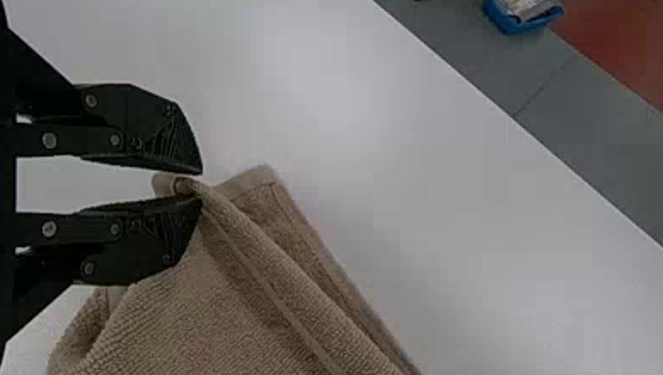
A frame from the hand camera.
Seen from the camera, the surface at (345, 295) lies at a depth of 0.23 m.
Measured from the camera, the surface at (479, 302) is 0.24 m away.
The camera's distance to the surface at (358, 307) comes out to 0.22 m.
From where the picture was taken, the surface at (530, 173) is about 0.29 m away.
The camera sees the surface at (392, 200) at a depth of 0.26 m.
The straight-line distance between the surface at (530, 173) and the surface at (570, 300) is 0.10 m.
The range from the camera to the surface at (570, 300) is 0.25 m.
